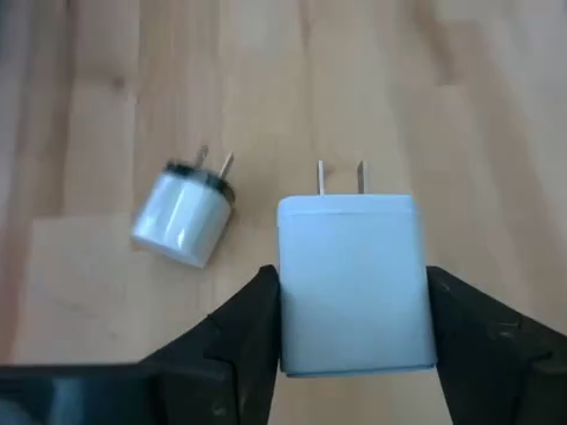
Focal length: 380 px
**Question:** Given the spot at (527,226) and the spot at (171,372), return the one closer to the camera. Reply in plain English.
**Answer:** the spot at (171,372)

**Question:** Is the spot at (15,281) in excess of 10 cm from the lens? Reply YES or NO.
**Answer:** YES

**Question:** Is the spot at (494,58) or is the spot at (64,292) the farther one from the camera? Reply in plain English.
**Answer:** The spot at (494,58).

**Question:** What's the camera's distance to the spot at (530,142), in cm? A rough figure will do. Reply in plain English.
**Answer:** I'd say 19 cm.

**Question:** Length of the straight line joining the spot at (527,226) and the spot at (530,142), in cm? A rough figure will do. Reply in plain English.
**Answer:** roughly 5 cm

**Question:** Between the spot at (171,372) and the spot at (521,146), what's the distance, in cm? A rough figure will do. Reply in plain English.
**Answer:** approx 21 cm

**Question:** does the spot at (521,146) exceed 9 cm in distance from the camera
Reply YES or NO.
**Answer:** YES

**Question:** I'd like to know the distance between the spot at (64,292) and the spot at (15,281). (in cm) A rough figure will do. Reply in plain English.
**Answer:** I get 2 cm.

